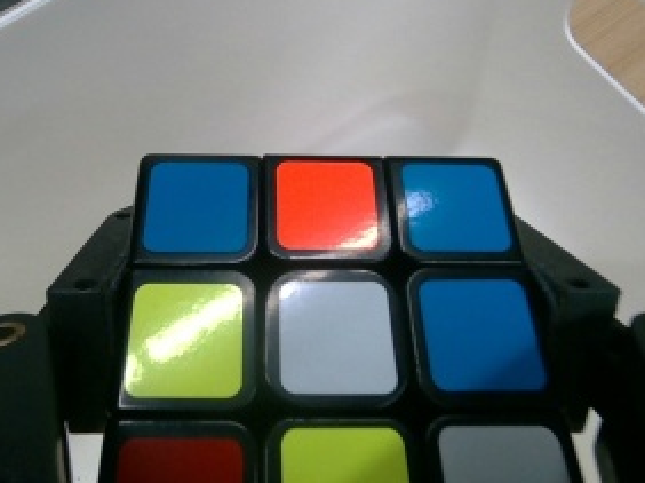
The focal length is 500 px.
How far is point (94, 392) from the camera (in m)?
0.071
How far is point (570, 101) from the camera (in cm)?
17.8
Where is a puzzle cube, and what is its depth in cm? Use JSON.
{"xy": [325, 323], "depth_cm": 7.0}
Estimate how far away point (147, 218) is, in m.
0.078
